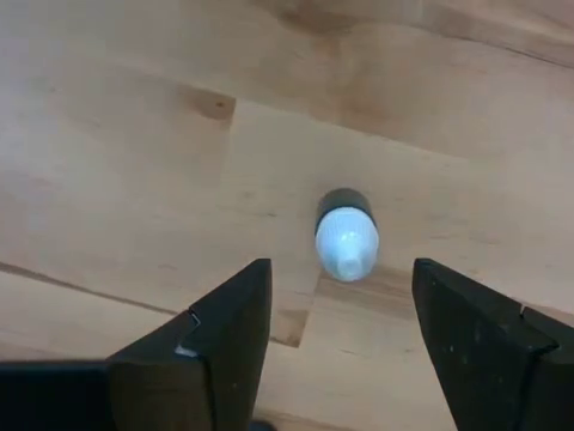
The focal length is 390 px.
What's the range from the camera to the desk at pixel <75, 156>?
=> 14.5 cm
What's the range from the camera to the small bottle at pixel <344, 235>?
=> 10.7 cm
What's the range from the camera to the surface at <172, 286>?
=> 15.6 cm
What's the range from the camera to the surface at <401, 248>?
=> 14.1 cm
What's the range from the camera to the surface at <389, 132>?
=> 13.1 cm
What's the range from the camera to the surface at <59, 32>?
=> 13.4 cm
